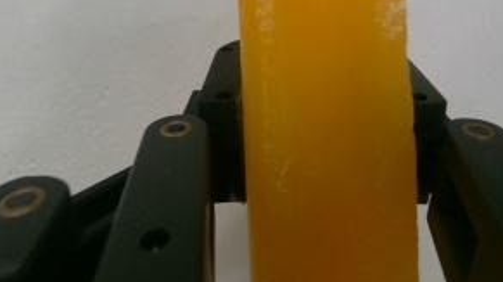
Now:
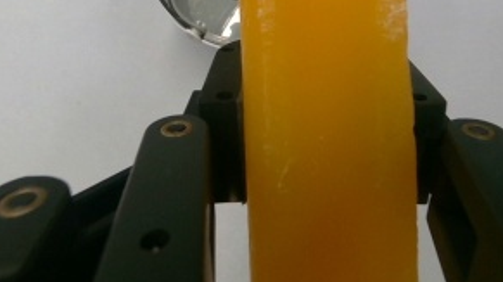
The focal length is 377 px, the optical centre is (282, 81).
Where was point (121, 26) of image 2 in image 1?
out of view
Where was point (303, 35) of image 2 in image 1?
moved
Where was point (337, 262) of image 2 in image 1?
moved
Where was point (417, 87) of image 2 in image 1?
on the gripper
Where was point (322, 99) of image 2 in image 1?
moved
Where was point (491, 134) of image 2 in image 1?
on the gripper
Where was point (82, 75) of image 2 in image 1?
out of view
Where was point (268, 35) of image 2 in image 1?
moved
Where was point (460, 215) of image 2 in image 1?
on the gripper
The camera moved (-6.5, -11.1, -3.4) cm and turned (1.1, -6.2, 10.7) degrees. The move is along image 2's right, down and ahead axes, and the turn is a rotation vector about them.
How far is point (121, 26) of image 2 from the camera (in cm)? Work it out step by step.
Same point in image 1: out of view, so can't triangulate
Depth by eye: about 24.2 cm
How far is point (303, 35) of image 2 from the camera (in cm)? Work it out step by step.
Same point in image 1: it moved, so can't triangulate
Depth by eye: about 7.5 cm
